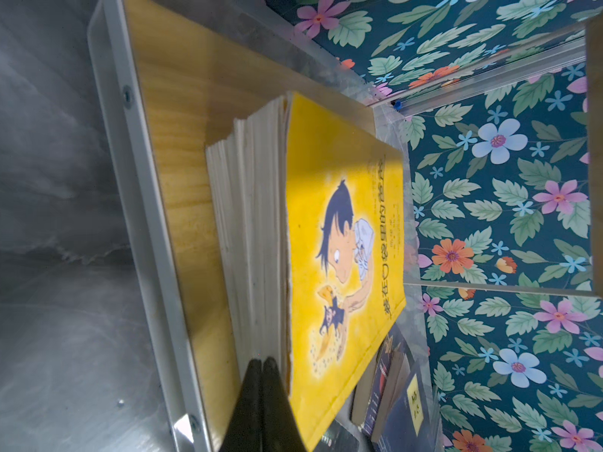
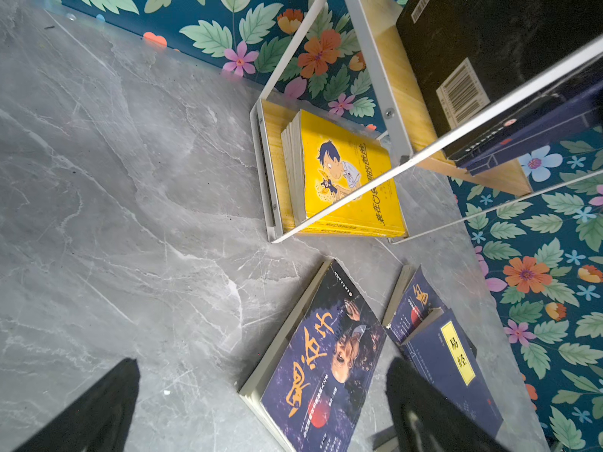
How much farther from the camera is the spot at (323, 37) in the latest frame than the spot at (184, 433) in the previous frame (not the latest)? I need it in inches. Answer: 12.0 inches
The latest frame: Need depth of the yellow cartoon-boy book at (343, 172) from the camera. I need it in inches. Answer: 15.2 inches
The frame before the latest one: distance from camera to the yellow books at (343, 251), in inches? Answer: 5.7 inches
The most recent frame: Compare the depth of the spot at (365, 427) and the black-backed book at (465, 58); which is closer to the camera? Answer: The black-backed book at (465, 58)
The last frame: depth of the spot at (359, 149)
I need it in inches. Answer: 16.8 inches
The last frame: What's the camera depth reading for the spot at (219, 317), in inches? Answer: 10.7 inches
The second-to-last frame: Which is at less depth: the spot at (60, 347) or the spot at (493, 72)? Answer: The spot at (60, 347)
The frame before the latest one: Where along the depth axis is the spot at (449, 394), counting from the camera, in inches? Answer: 30.7 inches
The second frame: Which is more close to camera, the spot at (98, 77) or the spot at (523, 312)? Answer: The spot at (98, 77)
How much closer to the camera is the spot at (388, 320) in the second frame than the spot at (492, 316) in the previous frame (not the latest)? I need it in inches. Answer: 10.7 inches
